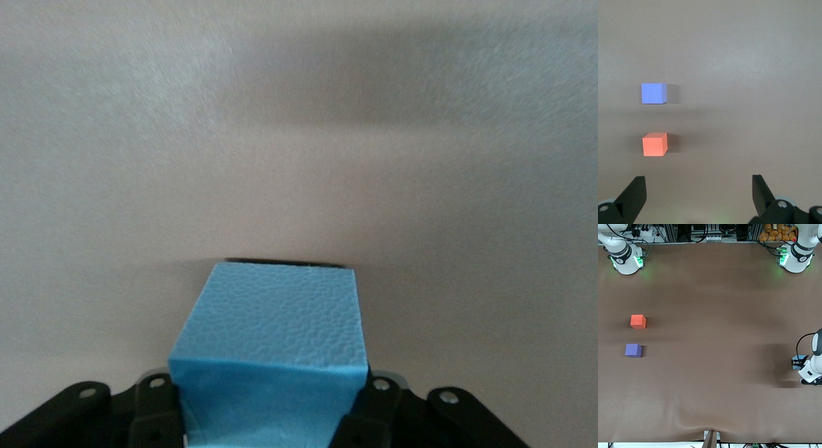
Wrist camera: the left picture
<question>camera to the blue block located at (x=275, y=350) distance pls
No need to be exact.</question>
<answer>11cm</answer>
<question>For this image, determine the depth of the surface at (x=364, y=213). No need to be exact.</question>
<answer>14cm</answer>
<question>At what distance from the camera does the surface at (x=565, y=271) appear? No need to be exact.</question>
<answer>15cm</answer>
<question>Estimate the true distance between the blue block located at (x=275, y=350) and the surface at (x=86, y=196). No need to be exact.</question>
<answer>10cm</answer>
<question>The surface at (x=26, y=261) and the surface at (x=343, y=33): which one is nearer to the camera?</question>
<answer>The surface at (x=343, y=33)</answer>
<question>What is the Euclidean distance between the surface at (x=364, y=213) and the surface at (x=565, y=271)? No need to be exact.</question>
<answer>9cm</answer>
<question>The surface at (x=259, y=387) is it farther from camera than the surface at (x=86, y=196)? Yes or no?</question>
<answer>No</answer>
